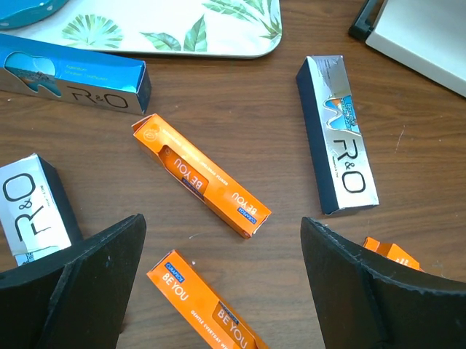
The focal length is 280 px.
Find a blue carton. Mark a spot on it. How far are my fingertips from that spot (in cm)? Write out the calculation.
Where the fingertips would meet: at (221, 223), depth ≈ 14.8 cm
Blue carton: at (36, 68), depth ≈ 28.2 cm
Forward = object depth - fingertip depth = 28.2 - 14.8 = 13.4 cm
Right of the fingertips ≈ -19.4 cm
Down from the fingertips ≈ -13.3 cm
Distance = √(forward² + right² + down²) = √(13.4² + (-19.4)² + (-13.3)²) = 27.1 cm
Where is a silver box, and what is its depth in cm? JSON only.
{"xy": [39, 225], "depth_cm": 24.8}
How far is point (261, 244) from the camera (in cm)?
30.9
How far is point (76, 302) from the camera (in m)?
0.08
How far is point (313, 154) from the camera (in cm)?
33.9
